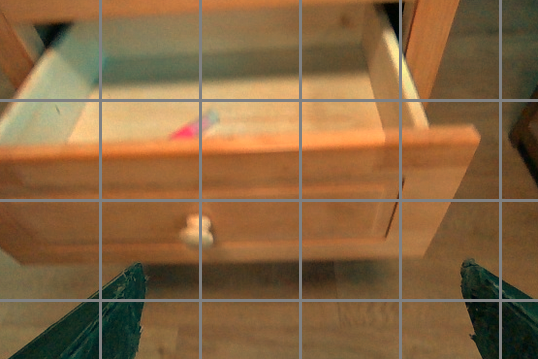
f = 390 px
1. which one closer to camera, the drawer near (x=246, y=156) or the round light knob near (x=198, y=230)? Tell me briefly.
The closer one is the drawer.
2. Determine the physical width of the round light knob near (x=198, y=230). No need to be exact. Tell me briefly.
I'd say 2cm.
